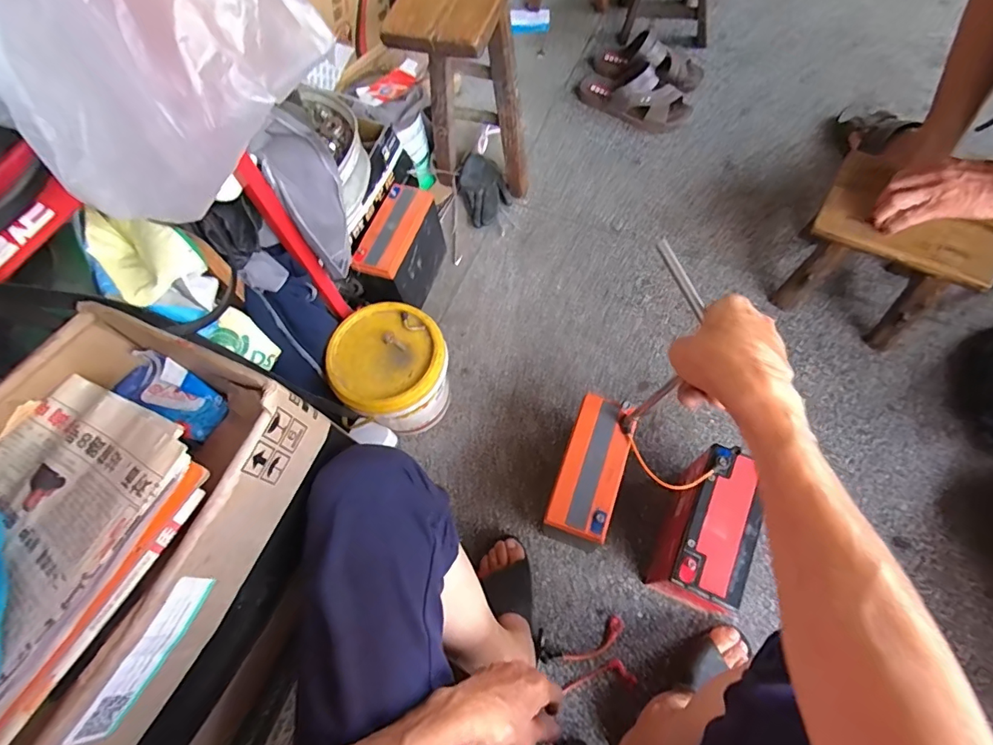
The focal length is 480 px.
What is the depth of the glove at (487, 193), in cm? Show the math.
Endpoints: (473, 152), (498, 234)
Physical size ≈ 17.4 cm
Size in pixels = sqrt((498 - 473)^2 + (234 - 152)^2) = 86 px
Depth = focal length * physical size / size in pixels = 480 * 17.4 / 86 = 97.1 cm
